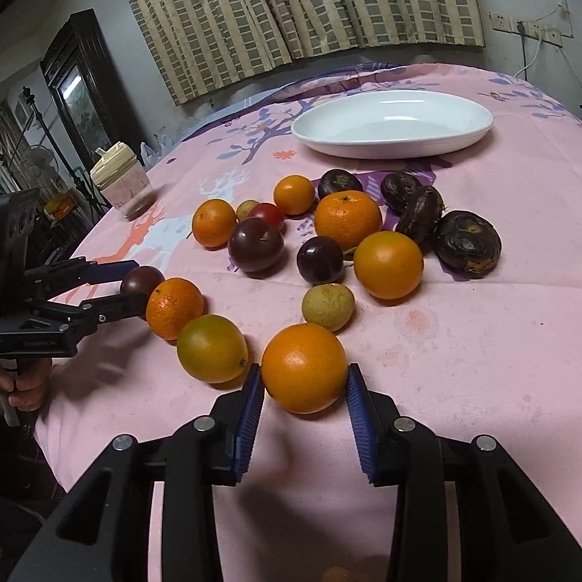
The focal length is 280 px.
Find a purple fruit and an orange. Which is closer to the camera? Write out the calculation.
Purple fruit: pixel (320, 259), depth ≈ 15.7 cm
Orange: pixel (304, 359), depth ≈ 10.5 cm
Depths: 10.5 < 15.7
Closer: orange
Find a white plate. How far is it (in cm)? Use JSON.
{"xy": [383, 124], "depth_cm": 31.9}
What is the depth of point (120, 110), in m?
1.076
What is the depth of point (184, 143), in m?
0.585
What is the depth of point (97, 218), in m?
1.828
